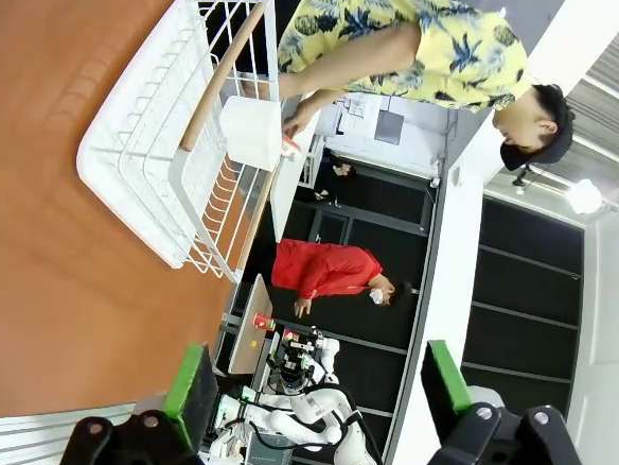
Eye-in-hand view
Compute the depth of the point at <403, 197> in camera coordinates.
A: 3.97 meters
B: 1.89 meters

A

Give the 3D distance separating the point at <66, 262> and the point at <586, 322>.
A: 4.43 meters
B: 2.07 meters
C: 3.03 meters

A

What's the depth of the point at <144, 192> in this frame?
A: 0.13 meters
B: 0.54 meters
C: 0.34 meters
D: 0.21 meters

B

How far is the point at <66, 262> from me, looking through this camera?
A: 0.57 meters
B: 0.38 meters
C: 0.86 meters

B

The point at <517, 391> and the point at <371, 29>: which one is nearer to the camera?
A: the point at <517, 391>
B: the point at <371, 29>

B

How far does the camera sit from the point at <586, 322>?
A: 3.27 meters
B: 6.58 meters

A

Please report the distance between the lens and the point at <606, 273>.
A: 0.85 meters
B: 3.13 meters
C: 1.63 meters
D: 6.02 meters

B

